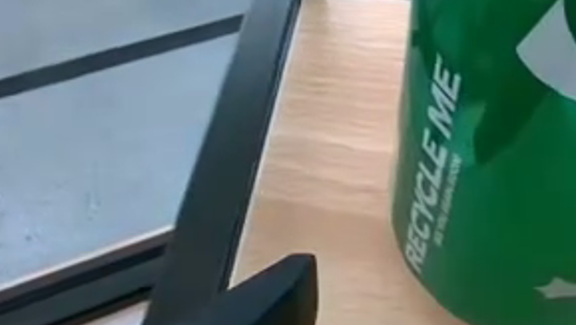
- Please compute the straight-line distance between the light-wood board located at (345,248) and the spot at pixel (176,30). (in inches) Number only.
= 67.1
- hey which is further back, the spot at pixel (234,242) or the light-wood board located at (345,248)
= light-wood board located at (345,248)
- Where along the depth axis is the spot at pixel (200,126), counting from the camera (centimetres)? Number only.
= 155.8
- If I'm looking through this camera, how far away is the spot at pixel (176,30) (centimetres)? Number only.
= 178.8
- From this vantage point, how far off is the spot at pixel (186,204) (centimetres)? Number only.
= 12.0
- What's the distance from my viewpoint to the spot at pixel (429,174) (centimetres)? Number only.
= 10.4
